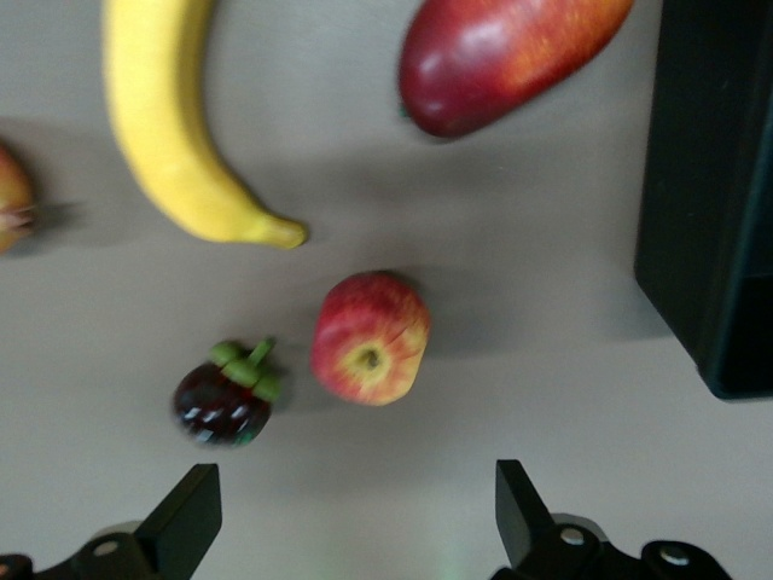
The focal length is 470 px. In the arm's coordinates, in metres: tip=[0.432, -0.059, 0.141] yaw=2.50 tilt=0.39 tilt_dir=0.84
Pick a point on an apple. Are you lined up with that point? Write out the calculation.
Apple: pixel (371, 332)
Where the gripper would land: (375, 333)
Error right in the image ≈ -0.002 m
Error up in the image ≈ 0.000 m
Image right, in the arm's axes = (cos(yaw), sin(yaw)) = (cos(2.50), sin(2.50)) = (-0.801, 0.598)
Image up, in the arm's axes = (-sin(yaw), cos(yaw)) = (-0.598, -0.801)
Move = error right · image right + error up · image up = -0.002 · (-0.801, 0.598) + 0.000 · (-0.598, -0.801) = (0.002, -0.001) m
Goal = tip + move = (0.432, -0.059) + (0.002, -0.001) = (0.434, -0.060) m
Length of the move = √(0.002² + (-0.001)²) = 0.002 m
Lined up (within 0.02 m)? 0.002 < 0.02, so yes
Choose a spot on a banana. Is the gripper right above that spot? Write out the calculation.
Banana: pixel (153, 39)
Where the gripper would land: (375, 333)
Error right in the image ≈ -0.097 m
Error up in the image ≈ 0.138 m
Image right, in the arm's axes = (cos(yaw), sin(yaw)) = (cos(2.50), sin(2.50)) = (-0.801, 0.598)
Image up, in the arm's axes = (-sin(yaw), cos(yaw)) = (-0.598, -0.801)
Move = error right · image right + error up · image up = -0.097 · (-0.801, 0.598) + 0.138 · (-0.598, -0.801) = (-0.005, -0.169) m
Goal = tip + move = (0.432, -0.059) + (-0.005, -0.169) = (0.427, -0.228) m
Length of the move = √((-0.005)² + (-0.169)²) = 0.169 m
Lined up (within 0.02 m)? 0.169 ≥ 0.02, so no
